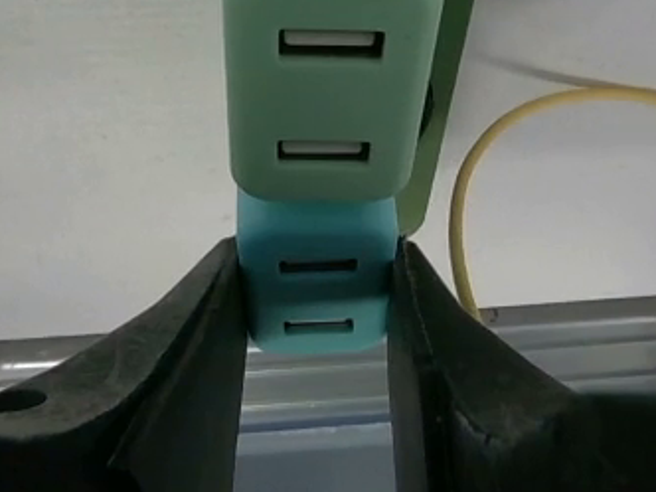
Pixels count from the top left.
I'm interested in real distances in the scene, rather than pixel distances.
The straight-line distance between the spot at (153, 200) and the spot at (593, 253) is 14.3 cm.
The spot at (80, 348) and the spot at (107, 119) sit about 11.4 cm from each other.
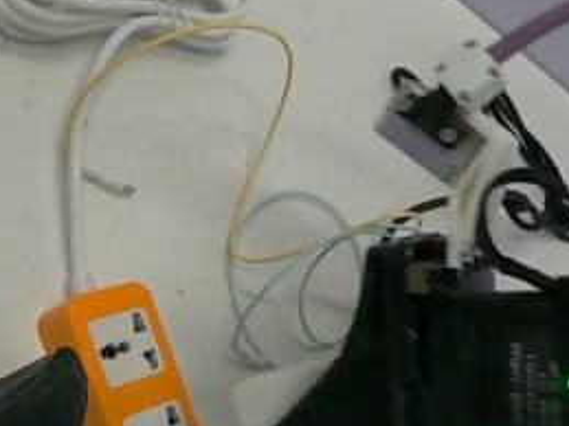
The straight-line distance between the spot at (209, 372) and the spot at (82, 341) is 9.9 cm.
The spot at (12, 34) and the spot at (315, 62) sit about 24.6 cm from each other.
